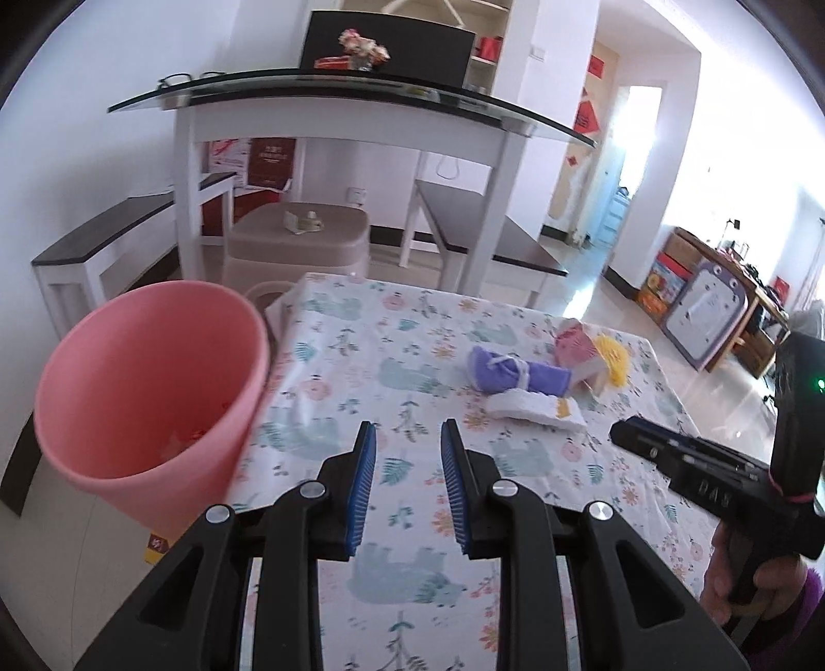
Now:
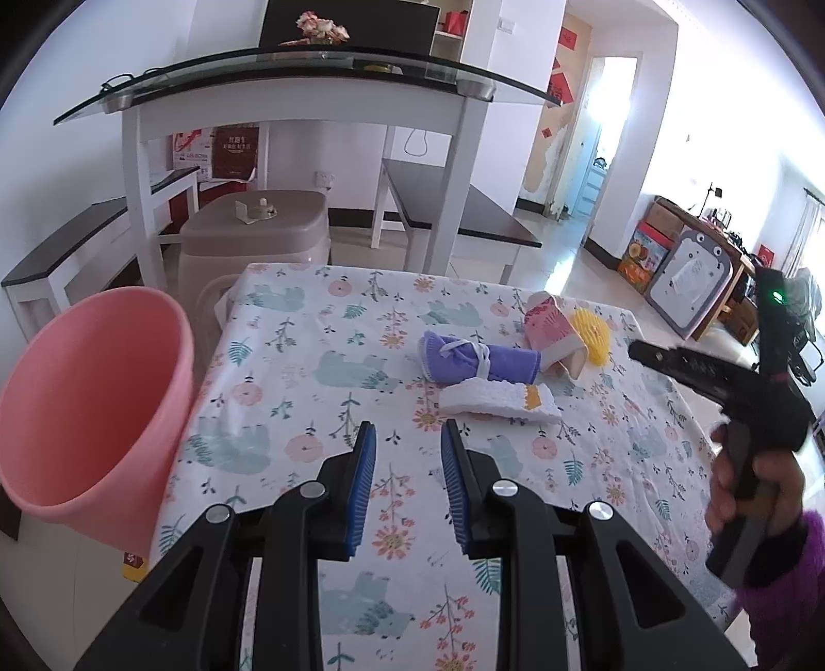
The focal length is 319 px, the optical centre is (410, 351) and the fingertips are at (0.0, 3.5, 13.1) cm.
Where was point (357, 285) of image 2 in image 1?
[409, 301]
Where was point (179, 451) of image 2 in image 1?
[251, 436]
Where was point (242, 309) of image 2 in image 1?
[305, 314]
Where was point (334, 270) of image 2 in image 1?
[388, 286]
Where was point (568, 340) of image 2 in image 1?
[593, 362]
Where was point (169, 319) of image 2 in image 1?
[240, 315]
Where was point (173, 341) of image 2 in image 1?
[244, 336]
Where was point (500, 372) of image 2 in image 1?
[537, 385]
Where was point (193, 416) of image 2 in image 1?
[263, 406]
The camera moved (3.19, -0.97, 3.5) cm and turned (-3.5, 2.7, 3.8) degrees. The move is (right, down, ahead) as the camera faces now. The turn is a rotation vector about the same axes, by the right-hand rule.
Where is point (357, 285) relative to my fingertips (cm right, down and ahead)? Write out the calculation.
Same point in image 1: (409, 301)
Lens distortion: small
Corrected for the turn = (409, 301) rotated by (3.5, -2.7, -3.8) degrees = (390, 281)
Shift in x = 390 − 357 = 33 px
Pixels from centre = 390 − 410 = -20 px
Depth = (focal length × move right − pixels from centre × move ahead) ÷ shift = (319 × 3.19 − (-20) × 3.5) ÷ 33 = (1017.61 − (-70)) ÷ 33 = 1087.61 ÷ 33 = 33.0 cm
Right of the camera = (x − centre x) × depth ÷ focal length = (357 − 410) × 33.0 ÷ 319 = -5.5 cm
Down from the camera = (y − centre y) × depth ÷ focal length = (285 − 351) × 33.0 ÷ 319 = -6.8 cm
From the fingertips = (right, down, depth) − fingertips = (-5.5, -6.8, 33.0) − (0.0, 3.5, 13.1) = (-5.5, -10.3, 19.9) cm
Is that point where the fingertips would close? no
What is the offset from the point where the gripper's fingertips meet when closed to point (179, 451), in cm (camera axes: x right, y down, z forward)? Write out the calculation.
Same point in image 1: (251, 436)
Lens distortion: too large to triangulate
Depth ≈ 15.1 cm
Right of the camera ≈ -14.2 cm
Down from the camera ≈ 6.2 cm
From the fingertips = (right, down, depth) − fingertips = (-14.2, 6.2, 15.1) − (0.0, 3.5, 13.1) = (-14.2, 2.7, 2.0) cm
Is that point where the fingertips would close? no
